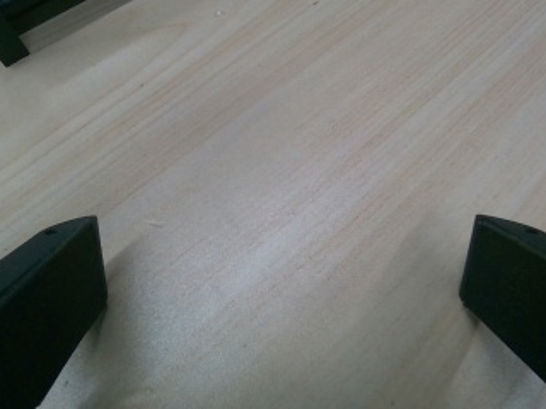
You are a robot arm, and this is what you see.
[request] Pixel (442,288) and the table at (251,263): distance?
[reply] 69 millimeters
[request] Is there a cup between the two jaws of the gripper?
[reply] No, there is no cup between the jaws.
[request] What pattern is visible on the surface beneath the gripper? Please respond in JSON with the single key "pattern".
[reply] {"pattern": "wood grain"}
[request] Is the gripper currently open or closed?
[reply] The gripper is open.
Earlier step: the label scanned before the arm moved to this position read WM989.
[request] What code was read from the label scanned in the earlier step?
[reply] WM989
